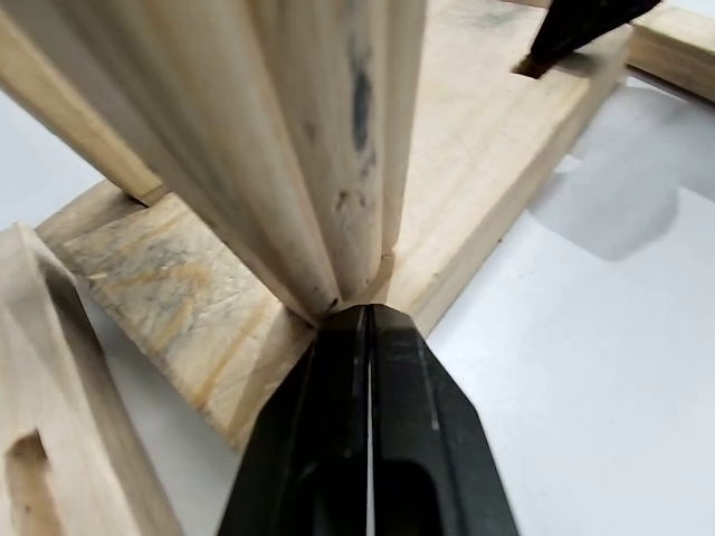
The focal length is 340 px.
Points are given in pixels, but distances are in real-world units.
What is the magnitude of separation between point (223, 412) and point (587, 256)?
0.133 m

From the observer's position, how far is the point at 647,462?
0.304 ft

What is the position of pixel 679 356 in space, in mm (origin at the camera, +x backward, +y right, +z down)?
(-106, 99, 20)

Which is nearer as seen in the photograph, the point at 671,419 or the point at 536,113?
the point at 671,419

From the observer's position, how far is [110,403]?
11.4 centimetres

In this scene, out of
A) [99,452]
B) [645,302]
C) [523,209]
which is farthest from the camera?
[523,209]

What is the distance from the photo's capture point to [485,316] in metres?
0.121

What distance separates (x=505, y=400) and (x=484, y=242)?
0.171 ft

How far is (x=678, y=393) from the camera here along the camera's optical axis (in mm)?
100

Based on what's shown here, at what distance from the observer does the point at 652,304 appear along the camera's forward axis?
114 mm

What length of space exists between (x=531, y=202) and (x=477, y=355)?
0.073 meters

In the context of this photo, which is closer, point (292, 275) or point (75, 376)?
point (292, 275)

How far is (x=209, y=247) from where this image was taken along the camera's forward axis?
4.71 inches

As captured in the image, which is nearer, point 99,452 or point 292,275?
point 292,275

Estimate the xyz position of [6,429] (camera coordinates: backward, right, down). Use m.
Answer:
(-0.097, -0.106, 0.040)

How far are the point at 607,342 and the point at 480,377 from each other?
0.140ft

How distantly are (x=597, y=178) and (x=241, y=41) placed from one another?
15.9 centimetres

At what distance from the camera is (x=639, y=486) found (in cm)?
9.0

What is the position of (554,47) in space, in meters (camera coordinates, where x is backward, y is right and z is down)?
(-0.146, 0.082, -0.106)

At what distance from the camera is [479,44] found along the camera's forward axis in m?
0.158

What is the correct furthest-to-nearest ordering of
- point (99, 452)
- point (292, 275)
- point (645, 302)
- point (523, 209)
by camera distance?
1. point (523, 209)
2. point (645, 302)
3. point (99, 452)
4. point (292, 275)

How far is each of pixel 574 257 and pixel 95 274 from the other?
175 millimetres

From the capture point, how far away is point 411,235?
107 mm
